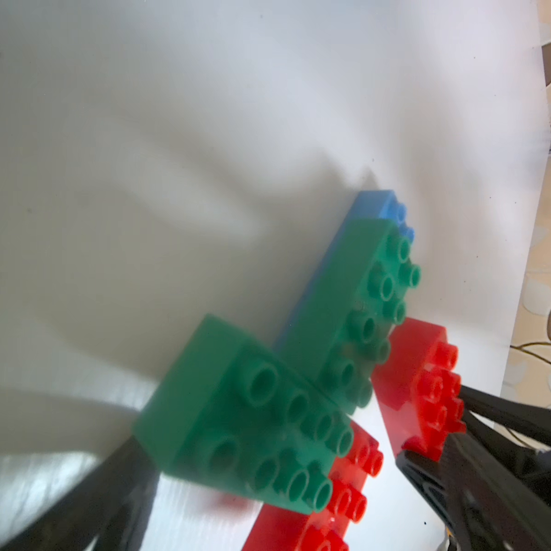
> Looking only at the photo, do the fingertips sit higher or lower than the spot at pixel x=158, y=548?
higher
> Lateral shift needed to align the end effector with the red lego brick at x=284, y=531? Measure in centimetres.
left: 0.5
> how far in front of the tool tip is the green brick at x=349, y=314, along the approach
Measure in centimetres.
2.7
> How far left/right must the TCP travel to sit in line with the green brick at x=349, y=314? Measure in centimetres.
right: 1.7
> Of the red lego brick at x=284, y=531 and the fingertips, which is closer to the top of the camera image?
the fingertips
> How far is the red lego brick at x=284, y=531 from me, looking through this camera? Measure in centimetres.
10.4
